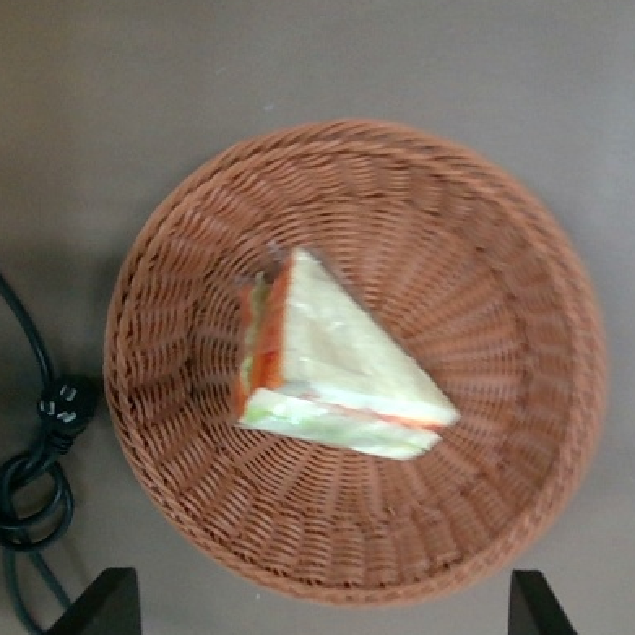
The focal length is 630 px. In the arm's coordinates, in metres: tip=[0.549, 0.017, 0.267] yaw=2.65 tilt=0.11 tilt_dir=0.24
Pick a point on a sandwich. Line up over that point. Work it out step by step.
Sandwich: pixel (332, 366)
Going straight down, the gripper lands at: (378, 400)
Offset right in the picture ≈ -0.022 m
Offset up in the picture ≈ 0.021 m
Picture right, in the arm's axes = (cos(yaw), sin(yaw)) = (cos(2.65), sin(2.65)) = (-0.882, 0.472)
Picture up, in the arm's axes = (-sin(yaw), cos(yaw)) = (-0.472, -0.882)
Move = offset right * picture right + offset up * picture up = -0.022 * (-0.882, 0.472) + 0.021 * (-0.472, -0.882) = (0.009, -0.029) m
New position = tip + move = (0.549, 0.017) + (0.009, -0.029) = (0.558, -0.012) m
Length of the move = sqrt(0.009^2 + (-0.029)^2) = 0.030 m
Already lined up (within 0.02 m)? 0.030 >= 0.02, so no
